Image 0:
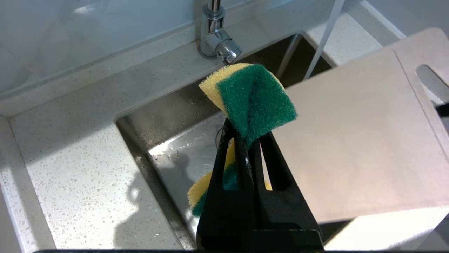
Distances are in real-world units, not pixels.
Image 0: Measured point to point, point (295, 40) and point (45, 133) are 60.8 cm apart.
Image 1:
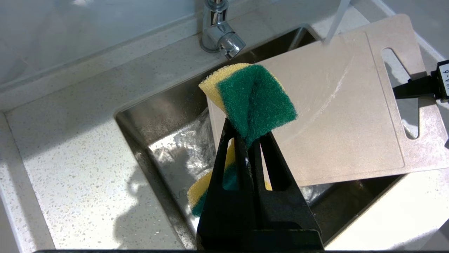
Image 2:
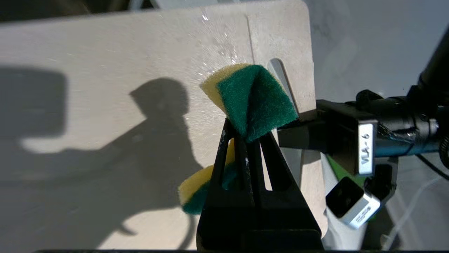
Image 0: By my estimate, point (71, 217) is 33.9 cm from the camera.
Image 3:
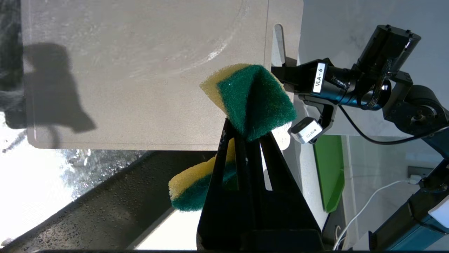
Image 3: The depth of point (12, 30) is 37.7 cm.
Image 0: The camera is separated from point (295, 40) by 62.1 cm.
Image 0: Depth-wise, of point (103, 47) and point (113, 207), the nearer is point (113, 207).
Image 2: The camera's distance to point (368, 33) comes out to 42.1 cm.
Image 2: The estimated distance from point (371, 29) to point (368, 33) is 0.9 cm.
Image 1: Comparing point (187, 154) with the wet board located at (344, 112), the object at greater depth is point (187, 154).
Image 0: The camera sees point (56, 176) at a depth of 36.4 cm.
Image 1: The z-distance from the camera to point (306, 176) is 37.4 cm.
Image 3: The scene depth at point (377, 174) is 99.9 cm.
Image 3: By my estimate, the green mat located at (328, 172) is 93.3 cm from the camera.
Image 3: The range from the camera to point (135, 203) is 40.6 cm.
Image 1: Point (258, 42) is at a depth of 55.6 cm.
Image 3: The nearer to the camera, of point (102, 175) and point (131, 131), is point (131, 131).
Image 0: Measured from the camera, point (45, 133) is 40.5 cm away.
